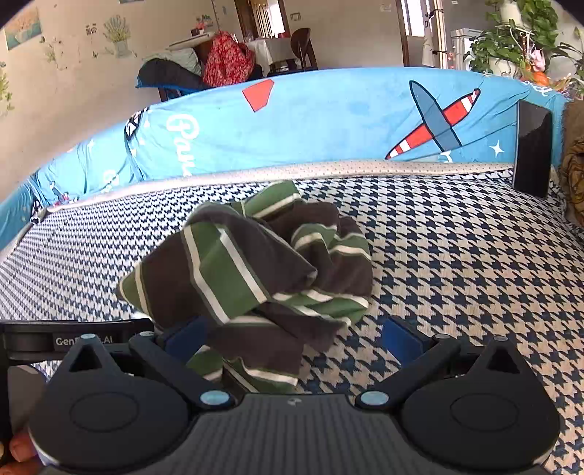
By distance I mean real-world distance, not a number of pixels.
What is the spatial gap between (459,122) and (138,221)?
0.600 m

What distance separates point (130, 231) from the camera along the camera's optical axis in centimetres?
44.2

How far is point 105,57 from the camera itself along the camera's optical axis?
4.402 feet

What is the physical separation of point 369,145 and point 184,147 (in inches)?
14.41

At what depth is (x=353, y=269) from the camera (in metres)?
0.250

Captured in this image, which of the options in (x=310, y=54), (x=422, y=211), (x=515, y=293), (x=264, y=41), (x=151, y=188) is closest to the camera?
(x=515, y=293)

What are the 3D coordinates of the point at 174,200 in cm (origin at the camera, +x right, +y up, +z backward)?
(-23.0, 10.4, -48.2)

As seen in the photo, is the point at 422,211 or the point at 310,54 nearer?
the point at 422,211

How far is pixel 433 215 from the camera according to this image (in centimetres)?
31.1

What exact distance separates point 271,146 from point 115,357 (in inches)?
17.68

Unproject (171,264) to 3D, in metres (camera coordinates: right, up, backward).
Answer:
(-0.084, -0.007, -0.174)

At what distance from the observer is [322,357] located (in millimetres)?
218

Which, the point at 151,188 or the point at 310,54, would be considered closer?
the point at 151,188

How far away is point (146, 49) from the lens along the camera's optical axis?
1660mm

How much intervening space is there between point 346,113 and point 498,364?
429 mm

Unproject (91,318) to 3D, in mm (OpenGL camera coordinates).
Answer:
(-296, -95, -309)

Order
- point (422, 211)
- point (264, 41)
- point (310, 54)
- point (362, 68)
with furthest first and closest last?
1. point (310, 54)
2. point (264, 41)
3. point (362, 68)
4. point (422, 211)

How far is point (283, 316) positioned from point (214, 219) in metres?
0.097

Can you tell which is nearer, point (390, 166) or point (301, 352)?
point (301, 352)

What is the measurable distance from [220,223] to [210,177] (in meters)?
0.368

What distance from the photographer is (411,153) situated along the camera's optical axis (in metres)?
0.397

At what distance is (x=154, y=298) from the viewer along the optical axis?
169 mm

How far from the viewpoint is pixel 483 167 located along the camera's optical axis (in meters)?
0.353
